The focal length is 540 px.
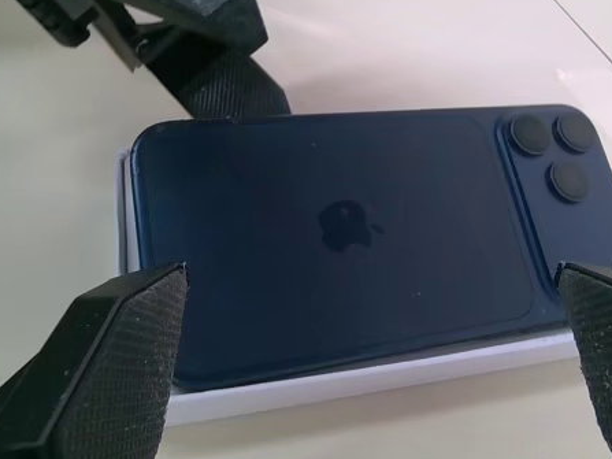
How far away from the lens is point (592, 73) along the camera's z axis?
0.977 feet

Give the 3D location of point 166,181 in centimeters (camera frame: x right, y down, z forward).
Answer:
(-3.7, -1.3, 14.5)

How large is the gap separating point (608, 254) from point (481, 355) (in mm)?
55

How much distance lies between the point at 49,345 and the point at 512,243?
0.426 feet

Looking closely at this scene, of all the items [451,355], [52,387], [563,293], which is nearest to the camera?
[52,387]

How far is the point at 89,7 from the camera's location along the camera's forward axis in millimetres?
141

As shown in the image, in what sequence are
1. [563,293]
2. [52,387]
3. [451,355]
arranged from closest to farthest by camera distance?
[52,387] → [563,293] → [451,355]

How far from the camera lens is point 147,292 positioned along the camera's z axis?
8.1cm

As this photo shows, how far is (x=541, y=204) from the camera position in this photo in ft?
0.543

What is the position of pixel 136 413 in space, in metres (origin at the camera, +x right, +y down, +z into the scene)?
(-0.024, 0.026, 0.075)

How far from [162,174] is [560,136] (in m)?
0.128

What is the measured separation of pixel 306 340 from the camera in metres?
0.133

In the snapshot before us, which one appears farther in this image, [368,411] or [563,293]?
[368,411]

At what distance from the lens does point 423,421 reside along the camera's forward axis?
0.534 ft

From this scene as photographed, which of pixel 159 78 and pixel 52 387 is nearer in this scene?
pixel 52 387

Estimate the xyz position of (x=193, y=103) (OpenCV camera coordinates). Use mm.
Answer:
(-35, -39, 170)

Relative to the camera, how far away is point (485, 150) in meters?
0.171

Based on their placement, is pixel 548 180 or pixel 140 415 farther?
pixel 548 180

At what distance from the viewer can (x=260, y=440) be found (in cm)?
15.6

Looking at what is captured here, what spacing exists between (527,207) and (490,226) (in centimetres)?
1.6

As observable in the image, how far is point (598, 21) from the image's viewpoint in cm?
32.8

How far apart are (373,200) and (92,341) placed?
4.00 inches
